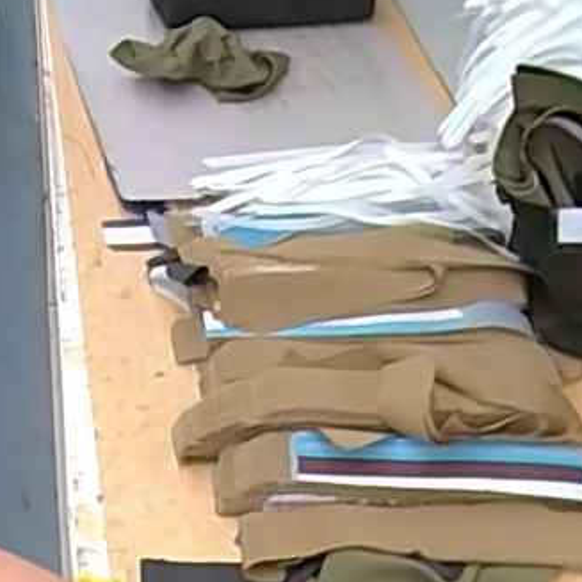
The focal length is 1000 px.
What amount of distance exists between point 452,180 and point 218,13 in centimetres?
35.0

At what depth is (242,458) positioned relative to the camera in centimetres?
69.6

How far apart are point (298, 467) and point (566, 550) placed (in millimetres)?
192

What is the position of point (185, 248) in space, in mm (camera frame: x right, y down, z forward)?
(-88, -35, 826)

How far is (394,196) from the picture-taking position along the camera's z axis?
879 mm

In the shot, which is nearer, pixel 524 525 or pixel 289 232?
pixel 524 525

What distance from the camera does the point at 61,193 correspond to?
0.89m

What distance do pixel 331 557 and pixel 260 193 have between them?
354 mm

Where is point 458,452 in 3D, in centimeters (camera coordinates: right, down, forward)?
(11.5, 11.4, 70.6)

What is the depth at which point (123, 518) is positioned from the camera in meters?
0.68

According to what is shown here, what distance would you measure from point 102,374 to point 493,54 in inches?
17.46

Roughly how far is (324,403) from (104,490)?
0.553ft

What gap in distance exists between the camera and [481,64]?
2.960ft

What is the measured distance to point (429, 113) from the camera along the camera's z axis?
1080mm

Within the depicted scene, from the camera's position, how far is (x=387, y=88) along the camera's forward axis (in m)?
1.09

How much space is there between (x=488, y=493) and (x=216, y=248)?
0.29 m

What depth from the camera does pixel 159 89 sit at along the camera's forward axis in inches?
40.11

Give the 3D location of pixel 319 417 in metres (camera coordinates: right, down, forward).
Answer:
(0.019, 0.090, 0.708)

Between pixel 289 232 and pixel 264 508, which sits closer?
pixel 264 508

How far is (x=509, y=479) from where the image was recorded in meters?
0.71
